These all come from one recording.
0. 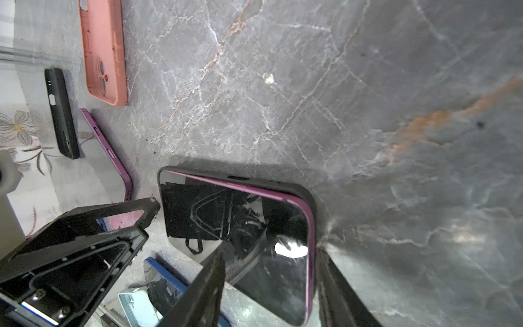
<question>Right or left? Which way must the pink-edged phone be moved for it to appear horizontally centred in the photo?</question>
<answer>right</answer>
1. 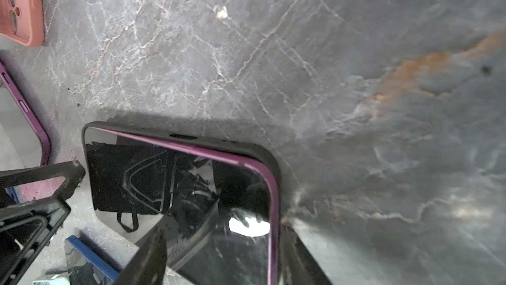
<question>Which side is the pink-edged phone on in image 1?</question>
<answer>left</answer>
